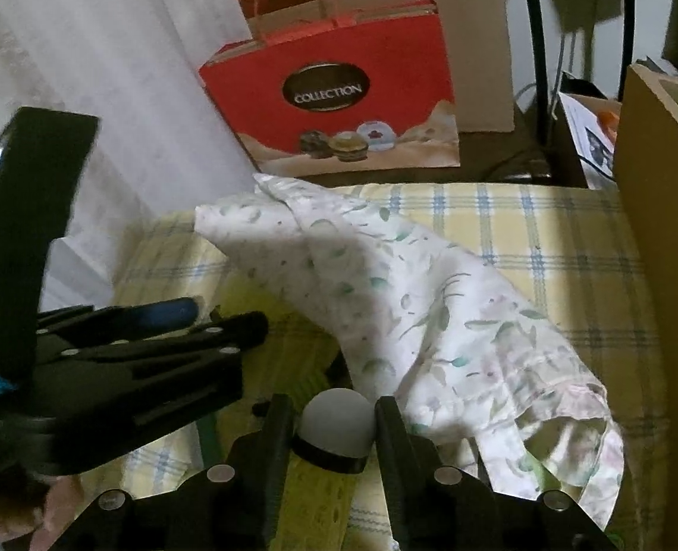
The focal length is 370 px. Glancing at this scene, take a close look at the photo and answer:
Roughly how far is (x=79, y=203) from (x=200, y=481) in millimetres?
294

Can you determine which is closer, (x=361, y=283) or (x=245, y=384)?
(x=361, y=283)

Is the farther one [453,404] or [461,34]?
[461,34]

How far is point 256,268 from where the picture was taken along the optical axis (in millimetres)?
171

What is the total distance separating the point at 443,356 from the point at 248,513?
0.09 m

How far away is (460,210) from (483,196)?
21 millimetres

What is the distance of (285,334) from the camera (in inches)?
8.04

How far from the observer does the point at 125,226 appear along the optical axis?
0.31 metres

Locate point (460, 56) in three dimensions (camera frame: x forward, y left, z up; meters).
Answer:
(0.430, -0.169, 0.312)

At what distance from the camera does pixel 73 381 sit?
8.2 cm

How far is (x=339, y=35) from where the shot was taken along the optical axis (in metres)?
0.37

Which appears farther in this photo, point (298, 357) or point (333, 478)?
point (298, 357)

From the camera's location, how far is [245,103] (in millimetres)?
469

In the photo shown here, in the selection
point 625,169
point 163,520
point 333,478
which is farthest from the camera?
point 625,169

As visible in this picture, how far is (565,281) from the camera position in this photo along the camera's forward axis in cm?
17.3

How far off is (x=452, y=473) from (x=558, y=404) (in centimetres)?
5.7

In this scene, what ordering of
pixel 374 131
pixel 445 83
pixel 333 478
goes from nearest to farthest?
pixel 333 478, pixel 445 83, pixel 374 131

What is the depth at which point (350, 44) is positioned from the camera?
375 mm

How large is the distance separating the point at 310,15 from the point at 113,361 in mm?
504

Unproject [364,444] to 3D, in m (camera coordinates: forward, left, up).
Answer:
(0.103, -0.008, -0.051)

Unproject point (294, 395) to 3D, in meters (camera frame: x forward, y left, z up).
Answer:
(0.172, 0.022, -0.059)

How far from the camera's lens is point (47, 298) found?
299mm

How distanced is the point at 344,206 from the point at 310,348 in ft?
0.26
